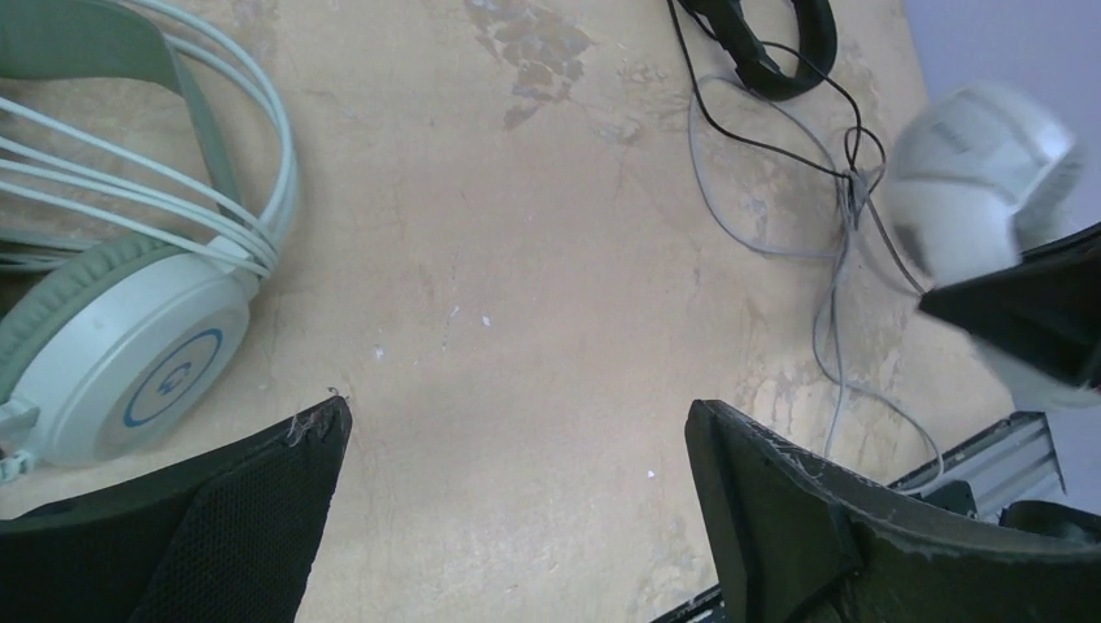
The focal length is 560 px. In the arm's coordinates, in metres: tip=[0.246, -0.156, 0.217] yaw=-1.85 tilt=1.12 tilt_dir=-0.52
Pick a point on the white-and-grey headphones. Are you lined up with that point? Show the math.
White-and-grey headphones: pixel (123, 330)
Spot straight below the gripper: (385, 429)
Offset right in the image ~ -0.111 m
Offset up in the image ~ 0.029 m
Image right, in the arm's axes = (cos(yaw), sin(yaw)) = (cos(-1.85), sin(-1.85)) = (-0.276, -0.961)
Image up, in the arm's axes = (-sin(yaw), cos(yaw)) = (0.961, -0.276)
Move = offset right * image right + offset up * image up = -0.111 * (-0.276, -0.961) + 0.029 * (0.961, -0.276) = (0.059, 0.099) m
Goal = tip + move = (0.246, -0.156) + (0.059, 0.099) = (0.305, -0.057) m
Distance to move = sqrt(0.059**2 + 0.099**2) = 0.115 m
Lined up (within 0.02 m)? 0.115 >= 0.02, so no
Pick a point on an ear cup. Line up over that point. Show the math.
Ear cup: pixel (120, 256)
Spot straight below the gripper: (385, 429)
Offset right in the image ~ -0.119 m
Offset up in the image ~ 0.059 m
Image right, in the arm's axes = (cos(yaw), sin(yaw)) = (cos(-1.85), sin(-1.85)) = (-0.276, -0.961)
Image up, in the arm's axes = (-sin(yaw), cos(yaw)) = (0.961, -0.276)
Move = offset right * image right + offset up * image up = -0.119 * (-0.276, -0.961) + 0.059 * (0.961, -0.276) = (0.090, 0.098) m
Goal = tip + move = (0.246, -0.156) + (0.090, 0.098) = (0.336, -0.058) m
Distance to move = sqrt(0.090**2 + 0.098**2) = 0.133 m
Lined up already (within 0.02 m)? 0.133 >= 0.02, so no
